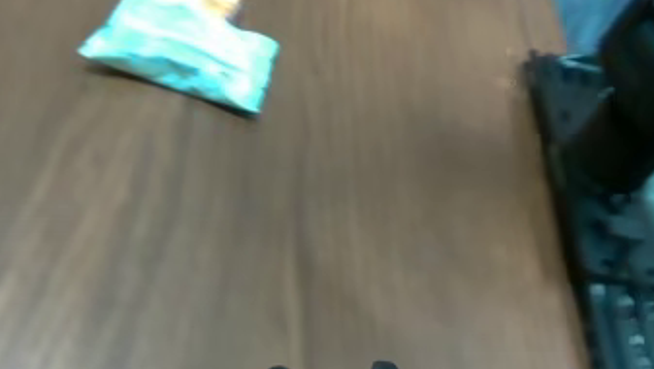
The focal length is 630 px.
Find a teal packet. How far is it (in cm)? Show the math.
Pixel: (169, 43)
Endpoints: (107, 21), (269, 75)
Size in pixels = √((269 − 107)² + (75 − 21)²) = 171 px
Physical size ≈ 12.6 cm
Distance from the camera = focal length × physical size / size in pixels = 630 × 12.6 / 171 = 46.4 cm
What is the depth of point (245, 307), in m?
0.376
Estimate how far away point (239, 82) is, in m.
0.473
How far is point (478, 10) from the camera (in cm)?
64.0
